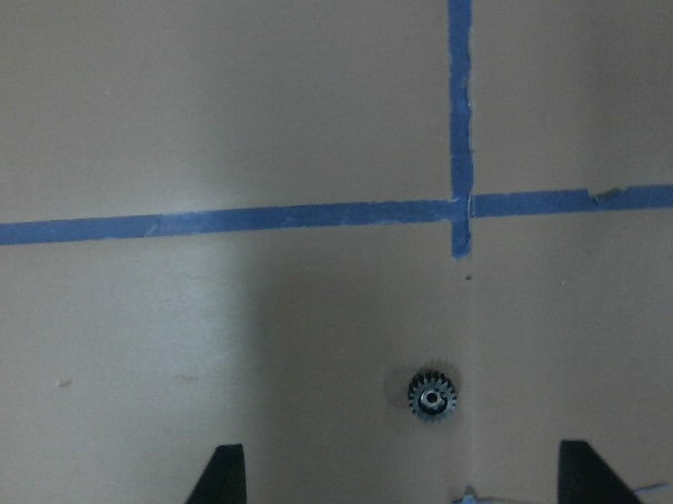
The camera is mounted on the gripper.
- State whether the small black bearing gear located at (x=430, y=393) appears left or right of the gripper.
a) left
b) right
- b)
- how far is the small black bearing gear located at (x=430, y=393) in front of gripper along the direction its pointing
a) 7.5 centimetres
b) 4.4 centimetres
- a)
